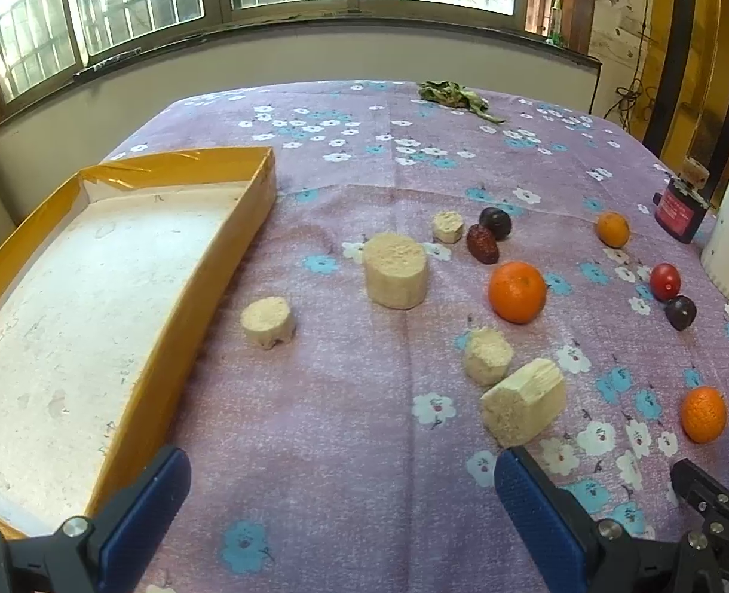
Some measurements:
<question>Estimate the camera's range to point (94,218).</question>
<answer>Around 28.8 centimeters.</answer>
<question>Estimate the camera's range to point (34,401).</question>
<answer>Around 15.0 centimeters.</answer>
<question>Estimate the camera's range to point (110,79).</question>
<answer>Around 98.0 centimeters.</answer>
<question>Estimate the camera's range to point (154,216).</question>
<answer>Around 28.3 centimeters.</answer>
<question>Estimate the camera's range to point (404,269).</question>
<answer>Around 19.6 centimeters.</answer>
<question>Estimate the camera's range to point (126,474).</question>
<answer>Around 11.0 centimeters.</answer>
